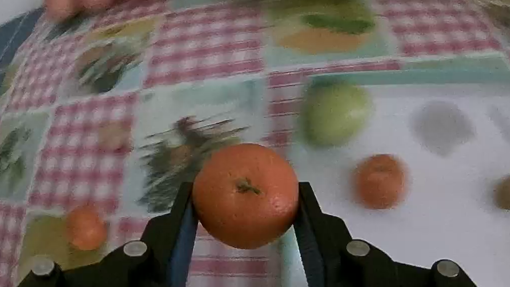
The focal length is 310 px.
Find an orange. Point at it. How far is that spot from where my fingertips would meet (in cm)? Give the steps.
Where the fingertips would meet: at (244, 197), depth ≈ 12.9 cm
Orange: at (244, 189), depth ≈ 10.0 cm
Ahead = object depth − fingertip depth = 10.0 − 12.9 = -2.9 cm
Right of the fingertips ≈ 0.0 cm
Down from the fingertips ≈ -1.1 cm
Straight-line distance = √(ahead² + right² + down²) = √((-2.9)² + 0.0² + (-1.1)²) = 3.1 cm
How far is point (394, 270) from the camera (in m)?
0.07
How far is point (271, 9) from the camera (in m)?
0.33
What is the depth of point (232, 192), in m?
0.10
